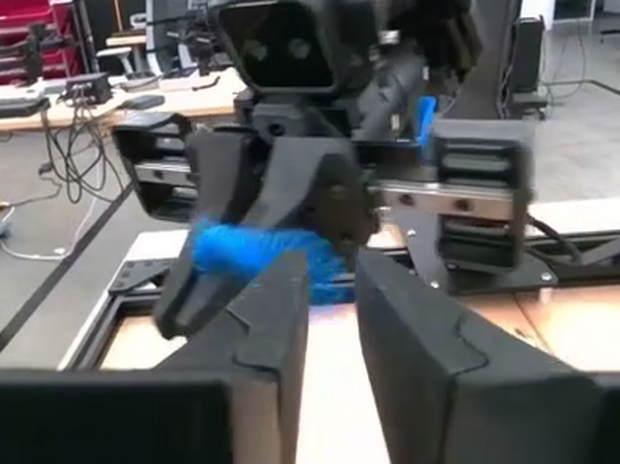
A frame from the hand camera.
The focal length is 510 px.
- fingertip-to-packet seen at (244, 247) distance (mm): 57
